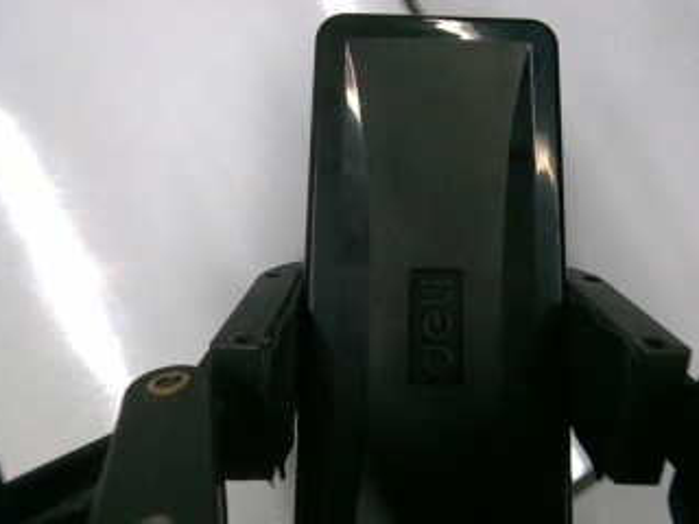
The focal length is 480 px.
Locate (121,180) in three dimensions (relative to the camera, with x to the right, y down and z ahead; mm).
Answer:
(-54, -20, 117)

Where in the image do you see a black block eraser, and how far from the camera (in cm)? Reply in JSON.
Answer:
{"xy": [435, 197], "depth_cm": 7.9}

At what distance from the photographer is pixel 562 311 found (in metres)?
0.07

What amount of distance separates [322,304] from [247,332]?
14mm

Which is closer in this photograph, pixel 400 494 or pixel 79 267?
pixel 400 494

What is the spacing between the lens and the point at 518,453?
0.07 m

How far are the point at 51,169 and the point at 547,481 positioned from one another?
12.3cm

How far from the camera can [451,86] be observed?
0.274 feet

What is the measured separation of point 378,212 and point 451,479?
0.140ft

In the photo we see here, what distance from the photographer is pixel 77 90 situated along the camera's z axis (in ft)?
0.39

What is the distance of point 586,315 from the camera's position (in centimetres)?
7.0

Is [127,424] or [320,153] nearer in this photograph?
[127,424]

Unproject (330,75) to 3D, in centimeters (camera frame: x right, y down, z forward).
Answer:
(-0.3, -3.4, 8.7)

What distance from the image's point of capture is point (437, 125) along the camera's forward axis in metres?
0.08

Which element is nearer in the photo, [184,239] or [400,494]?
[400,494]

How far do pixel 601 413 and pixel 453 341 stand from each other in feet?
0.08

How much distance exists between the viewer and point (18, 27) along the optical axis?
0.12m

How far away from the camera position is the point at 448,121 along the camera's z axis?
0.269ft
